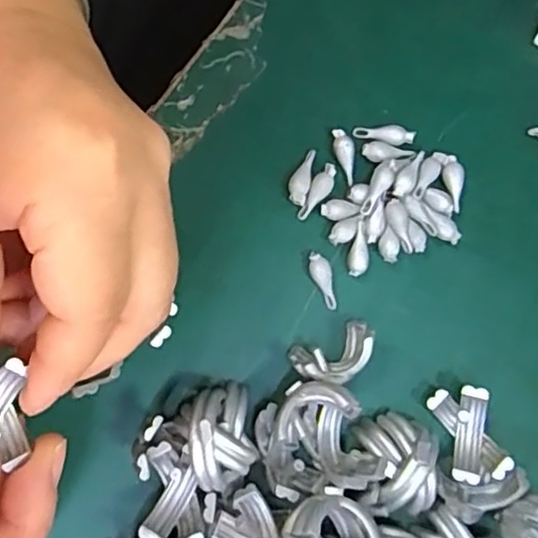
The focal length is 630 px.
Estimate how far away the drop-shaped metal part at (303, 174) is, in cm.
23.9
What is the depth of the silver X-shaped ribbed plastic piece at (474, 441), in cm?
21.8
